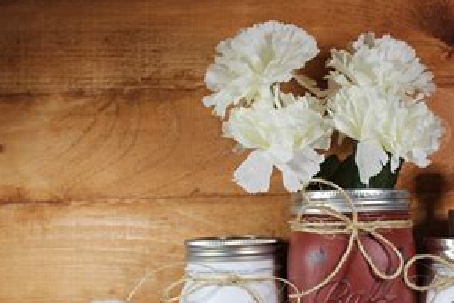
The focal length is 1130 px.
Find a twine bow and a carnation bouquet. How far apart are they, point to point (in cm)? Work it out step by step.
Twine bow: pixel (222, 281), depth ≈ 80.8 cm
Carnation bouquet: pixel (322, 115), depth ≈ 82.7 cm
Gap across the image ≈ 14.1 cm
Depth gap = 82.7 − 80.8 = 1.9 cm
Total distance = √(gap across the image² + depth gap²) = √(14.1² + 1.9²) = 14.2 cm
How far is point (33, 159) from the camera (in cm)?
91.8
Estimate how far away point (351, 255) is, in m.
0.797
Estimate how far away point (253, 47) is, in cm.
80.3
